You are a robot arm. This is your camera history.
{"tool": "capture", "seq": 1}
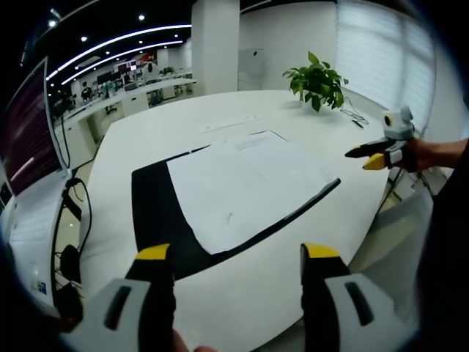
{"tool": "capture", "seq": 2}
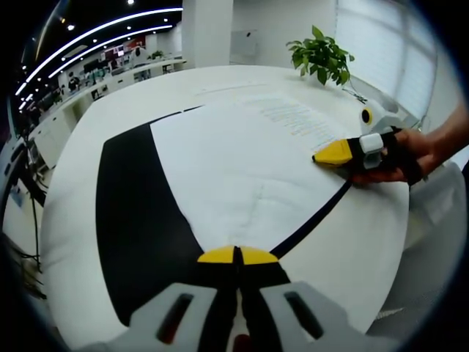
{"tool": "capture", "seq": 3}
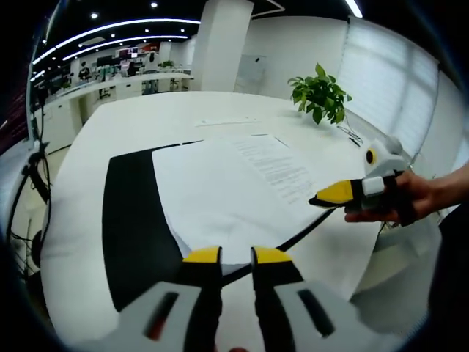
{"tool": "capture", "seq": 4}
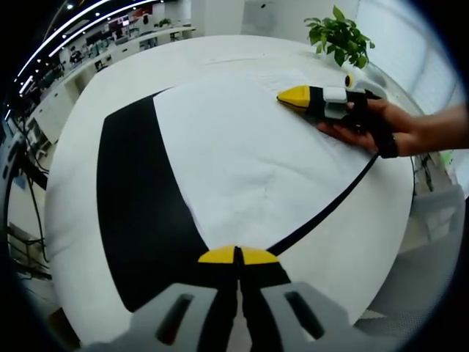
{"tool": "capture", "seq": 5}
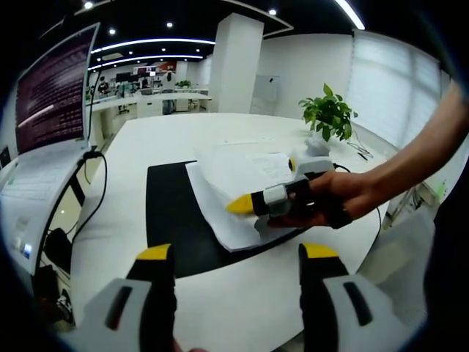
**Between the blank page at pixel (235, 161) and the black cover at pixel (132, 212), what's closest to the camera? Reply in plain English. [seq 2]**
Looks like the black cover.

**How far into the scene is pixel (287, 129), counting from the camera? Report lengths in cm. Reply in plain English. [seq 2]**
Pixel (287, 129) sits about 25 cm away.

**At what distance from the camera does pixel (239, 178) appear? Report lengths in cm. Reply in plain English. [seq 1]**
That's 35 cm.

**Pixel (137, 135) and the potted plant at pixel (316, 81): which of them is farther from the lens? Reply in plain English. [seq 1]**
Looks like the potted plant at pixel (316, 81).

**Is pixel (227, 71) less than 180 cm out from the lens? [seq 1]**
no

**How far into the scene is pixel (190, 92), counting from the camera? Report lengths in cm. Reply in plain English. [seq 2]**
41 cm from the camera.

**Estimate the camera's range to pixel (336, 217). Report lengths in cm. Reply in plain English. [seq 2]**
Its depth is about 15 cm.

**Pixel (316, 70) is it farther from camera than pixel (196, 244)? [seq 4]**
yes

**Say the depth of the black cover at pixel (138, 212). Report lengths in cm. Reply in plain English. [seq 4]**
That's 13 cm.

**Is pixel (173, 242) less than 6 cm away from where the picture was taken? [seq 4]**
no

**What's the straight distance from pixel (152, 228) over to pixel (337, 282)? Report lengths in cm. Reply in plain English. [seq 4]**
Around 19 cm, point to point.

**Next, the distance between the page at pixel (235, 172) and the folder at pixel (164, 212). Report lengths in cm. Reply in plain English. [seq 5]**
Just about 21 cm.

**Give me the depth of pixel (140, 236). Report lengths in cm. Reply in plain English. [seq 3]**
The camera is 17 cm from pixel (140, 236).

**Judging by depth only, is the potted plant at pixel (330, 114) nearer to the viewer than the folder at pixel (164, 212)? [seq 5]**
no

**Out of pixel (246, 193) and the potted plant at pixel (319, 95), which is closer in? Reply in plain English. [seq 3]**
Pixel (246, 193) is closer.

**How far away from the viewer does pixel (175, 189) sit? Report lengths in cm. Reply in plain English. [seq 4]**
It's roughly 15 cm from the lens.

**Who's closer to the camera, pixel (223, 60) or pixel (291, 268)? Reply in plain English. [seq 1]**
Looks like pixel (291, 268).

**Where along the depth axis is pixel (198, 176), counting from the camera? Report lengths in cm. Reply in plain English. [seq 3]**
28 cm from the camera.

